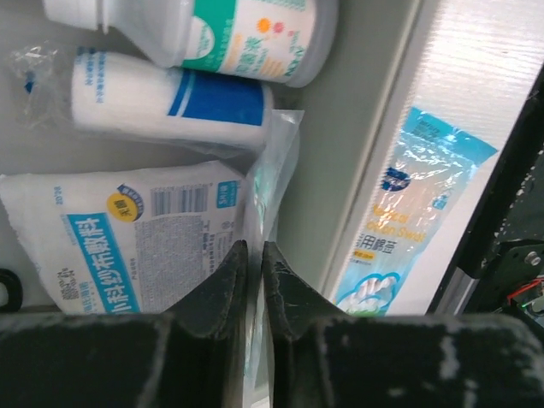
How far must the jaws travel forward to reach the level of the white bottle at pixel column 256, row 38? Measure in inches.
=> 2 in.
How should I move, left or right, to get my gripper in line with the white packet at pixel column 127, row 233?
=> Left.
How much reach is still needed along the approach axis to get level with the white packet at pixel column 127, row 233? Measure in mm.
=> 24 mm.
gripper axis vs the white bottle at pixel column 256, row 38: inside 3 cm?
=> No.
